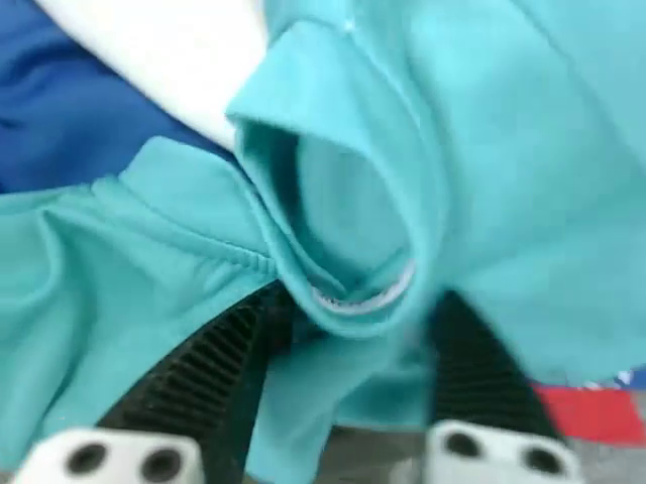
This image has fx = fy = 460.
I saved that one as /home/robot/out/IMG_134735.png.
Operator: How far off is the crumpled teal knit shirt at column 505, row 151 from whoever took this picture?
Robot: 11.8 centimeters
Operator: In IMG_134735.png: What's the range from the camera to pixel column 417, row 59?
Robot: 11.5 centimeters
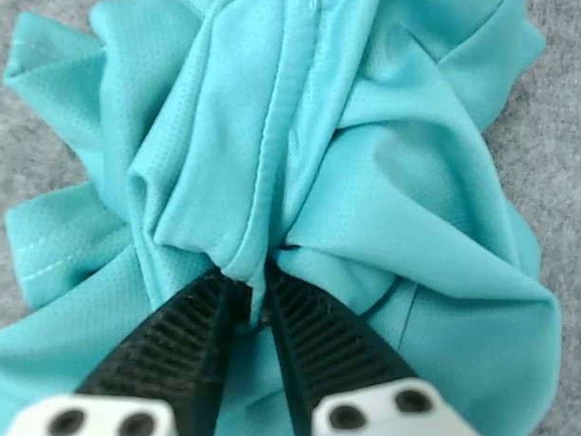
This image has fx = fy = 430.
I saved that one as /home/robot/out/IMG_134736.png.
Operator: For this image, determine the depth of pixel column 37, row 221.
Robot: 11.0 centimeters
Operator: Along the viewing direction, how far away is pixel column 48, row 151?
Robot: 12.3 centimeters
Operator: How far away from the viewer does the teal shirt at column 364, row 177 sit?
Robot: 10.8 centimeters
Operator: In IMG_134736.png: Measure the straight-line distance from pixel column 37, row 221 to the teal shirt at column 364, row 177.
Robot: 8.5 centimeters
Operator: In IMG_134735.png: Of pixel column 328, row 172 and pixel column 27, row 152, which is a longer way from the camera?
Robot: Pixel column 27, row 152
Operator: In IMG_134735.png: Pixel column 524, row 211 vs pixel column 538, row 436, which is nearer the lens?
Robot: Pixel column 538, row 436
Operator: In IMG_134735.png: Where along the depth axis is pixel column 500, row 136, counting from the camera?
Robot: 11.7 centimeters
